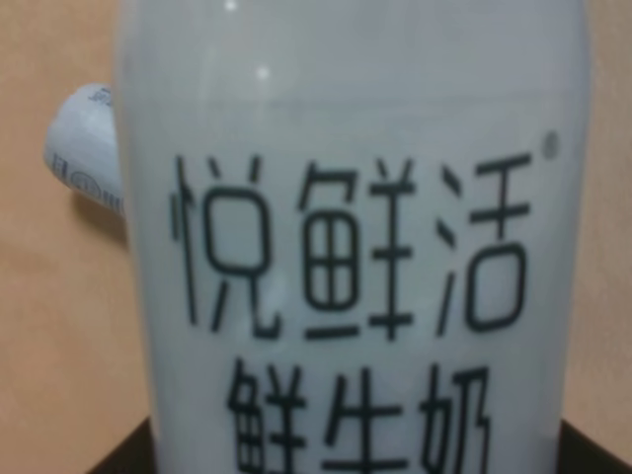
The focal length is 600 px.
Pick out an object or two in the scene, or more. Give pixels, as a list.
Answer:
- bottle [355,248]

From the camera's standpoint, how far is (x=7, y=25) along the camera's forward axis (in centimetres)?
30.8

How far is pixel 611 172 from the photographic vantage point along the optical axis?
33.3cm

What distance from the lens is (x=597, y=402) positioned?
1.000 ft

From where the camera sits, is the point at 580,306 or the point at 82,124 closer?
the point at 82,124

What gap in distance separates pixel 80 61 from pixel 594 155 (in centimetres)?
27.7

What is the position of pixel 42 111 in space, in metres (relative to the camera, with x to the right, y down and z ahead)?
(-0.136, -0.063, 0.302)

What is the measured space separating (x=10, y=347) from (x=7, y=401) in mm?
24

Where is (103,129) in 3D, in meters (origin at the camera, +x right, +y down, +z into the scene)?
(-0.090, -0.046, 0.254)

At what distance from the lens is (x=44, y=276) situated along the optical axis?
286mm

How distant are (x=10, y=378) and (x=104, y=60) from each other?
0.16m

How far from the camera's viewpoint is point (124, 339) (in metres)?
0.28

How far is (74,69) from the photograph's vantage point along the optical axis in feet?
1.01

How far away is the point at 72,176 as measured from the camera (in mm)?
256

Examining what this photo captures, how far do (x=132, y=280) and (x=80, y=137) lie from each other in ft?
0.24

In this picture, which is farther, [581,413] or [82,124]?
[581,413]

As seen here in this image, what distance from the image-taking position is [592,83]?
0.33 metres
